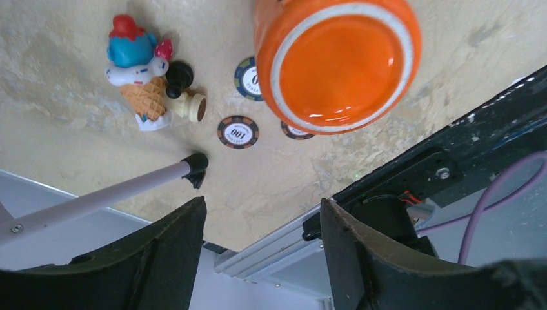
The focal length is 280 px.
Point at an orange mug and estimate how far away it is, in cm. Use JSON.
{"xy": [338, 46], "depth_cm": 12.6}
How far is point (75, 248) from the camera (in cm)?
34.1
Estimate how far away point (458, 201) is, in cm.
35.9
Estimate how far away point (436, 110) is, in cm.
26.1
